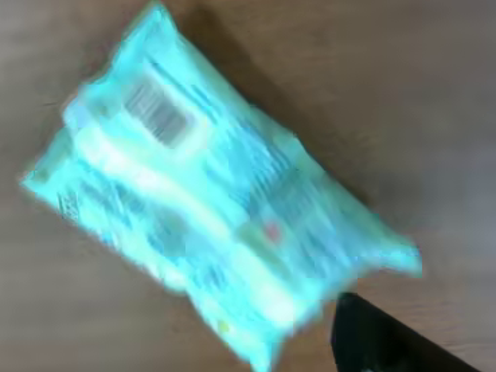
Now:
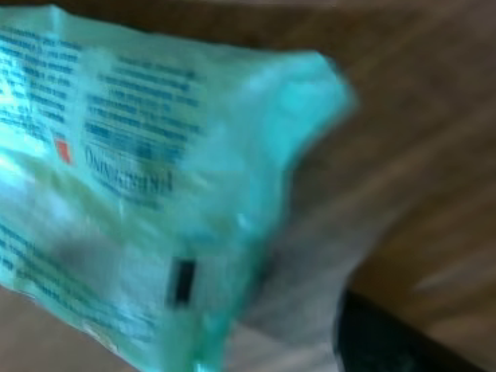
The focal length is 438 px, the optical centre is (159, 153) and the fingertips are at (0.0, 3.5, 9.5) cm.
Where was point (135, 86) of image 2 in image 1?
[342, 228]
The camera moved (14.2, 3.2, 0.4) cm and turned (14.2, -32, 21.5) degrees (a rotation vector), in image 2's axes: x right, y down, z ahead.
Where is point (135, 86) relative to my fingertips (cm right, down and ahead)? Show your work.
In image 1: (342, 228)
Lens distortion: small
Corrected for the turn = (342, 228) rotated by (-14.2, 32, -21.5) degrees = (875, 238)
Disparity in x = 875 - 135 = 740 px
Pixels from centre = 875 - 159 = 716 px
Depth = (focal length * move right - pixels from centre * move ahead) / disparity = (438 * 14.2 - 716 * 0.4) / 740 = (6219.6 - 286.4) / 740 = 5933.2 / 740 = 8.0 cm
Right of the camera = (x - centre x) * depth / focal length = (135 - 159) * 8.0 / 438 = -0.4 cm
Down from the camera = (y - centre y) * depth / focal length = (86 - 153) * 8.0 / 438 = -1.2 cm
Offset = (right, down, depth) - fingertips = (-0.4, -1.2, 8.0) - (0.0, 3.5, 9.5) = (-0.4, -4.7, -1.5) cm
Would closing now pinch that exact spot? no
